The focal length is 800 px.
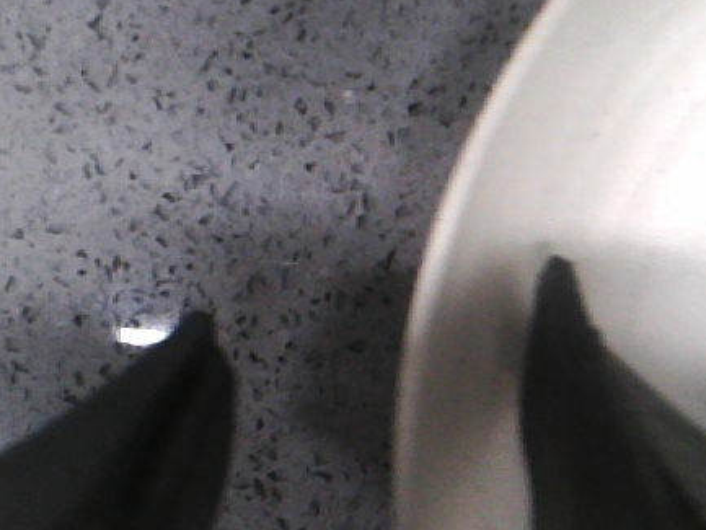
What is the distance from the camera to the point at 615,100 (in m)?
0.12

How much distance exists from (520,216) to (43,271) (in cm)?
8.1

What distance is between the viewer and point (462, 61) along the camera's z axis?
0.440ft

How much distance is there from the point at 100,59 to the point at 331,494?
8.4 cm

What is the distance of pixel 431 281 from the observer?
12.8 centimetres

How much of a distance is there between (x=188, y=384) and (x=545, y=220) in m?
0.06

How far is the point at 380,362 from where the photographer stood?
0.14 metres

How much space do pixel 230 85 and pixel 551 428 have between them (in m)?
0.08

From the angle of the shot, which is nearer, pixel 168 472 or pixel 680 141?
pixel 168 472

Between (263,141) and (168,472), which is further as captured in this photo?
(263,141)

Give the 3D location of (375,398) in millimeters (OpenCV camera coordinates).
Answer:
(4, 23, 139)

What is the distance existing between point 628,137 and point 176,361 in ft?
0.26

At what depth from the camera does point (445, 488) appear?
132 mm

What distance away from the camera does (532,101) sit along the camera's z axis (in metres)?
0.12

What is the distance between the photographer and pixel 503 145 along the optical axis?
0.12 m

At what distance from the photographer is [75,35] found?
0.449 feet

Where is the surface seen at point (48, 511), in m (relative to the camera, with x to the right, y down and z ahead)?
(-0.026, 0.021, 0.073)

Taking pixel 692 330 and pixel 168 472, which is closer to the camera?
pixel 168 472

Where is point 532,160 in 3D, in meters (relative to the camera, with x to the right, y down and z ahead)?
(0.029, -0.017, 0.126)

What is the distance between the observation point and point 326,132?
13.6cm

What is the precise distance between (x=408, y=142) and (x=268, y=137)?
2.4 cm
